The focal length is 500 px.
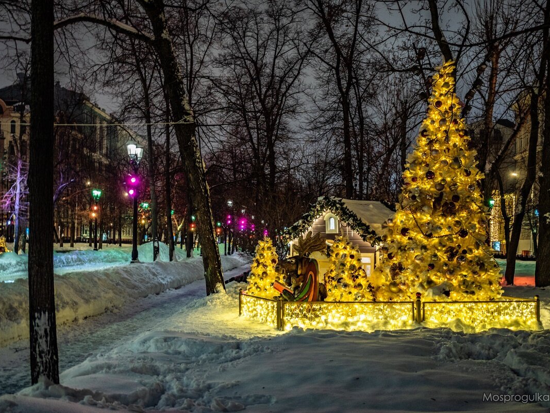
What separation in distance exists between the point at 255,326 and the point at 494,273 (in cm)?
503

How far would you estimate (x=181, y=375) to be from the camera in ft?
20.6

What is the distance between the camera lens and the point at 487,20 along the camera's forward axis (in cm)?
1961

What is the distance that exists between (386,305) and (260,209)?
15752 mm

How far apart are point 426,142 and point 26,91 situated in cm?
2967

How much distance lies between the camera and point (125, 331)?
11.9 meters

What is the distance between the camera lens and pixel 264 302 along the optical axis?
10.5 meters

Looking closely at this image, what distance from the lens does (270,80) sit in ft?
93.7

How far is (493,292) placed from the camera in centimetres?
1041

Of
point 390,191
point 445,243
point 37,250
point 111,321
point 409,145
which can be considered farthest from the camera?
point 390,191

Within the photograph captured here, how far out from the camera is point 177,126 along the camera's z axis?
15288 millimetres

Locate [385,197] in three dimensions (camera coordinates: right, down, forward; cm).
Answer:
(713, -55, 3229)

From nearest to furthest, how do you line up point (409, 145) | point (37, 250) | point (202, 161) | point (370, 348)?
point (37, 250) < point (370, 348) < point (202, 161) < point (409, 145)

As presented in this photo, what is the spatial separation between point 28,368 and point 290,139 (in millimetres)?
21463

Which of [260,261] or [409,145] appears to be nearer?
[260,261]

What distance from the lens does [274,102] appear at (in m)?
28.2

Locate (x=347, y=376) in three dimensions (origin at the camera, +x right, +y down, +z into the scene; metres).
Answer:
(0.86, 2.02, 5.97)

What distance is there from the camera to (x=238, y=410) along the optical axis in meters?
4.99

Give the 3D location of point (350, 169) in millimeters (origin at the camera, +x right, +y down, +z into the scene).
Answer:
(3610, -1770, 24040)

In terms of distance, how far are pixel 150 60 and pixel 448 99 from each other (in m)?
11.0

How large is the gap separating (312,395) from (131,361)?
2803mm

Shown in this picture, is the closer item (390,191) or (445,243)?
(445,243)

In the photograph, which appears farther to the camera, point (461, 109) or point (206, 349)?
point (461, 109)
